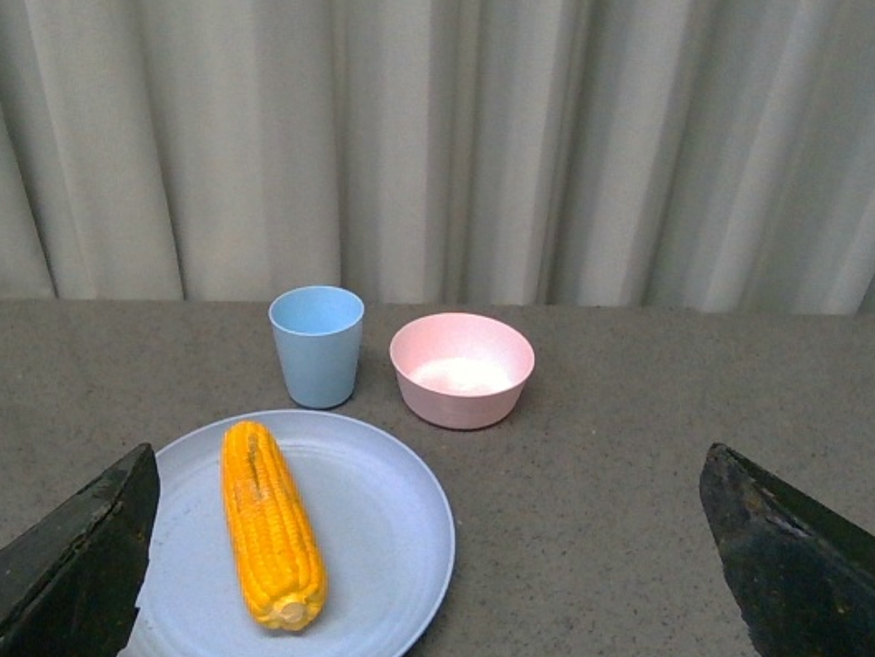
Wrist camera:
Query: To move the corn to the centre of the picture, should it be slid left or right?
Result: right
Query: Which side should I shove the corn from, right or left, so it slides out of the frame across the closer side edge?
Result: right
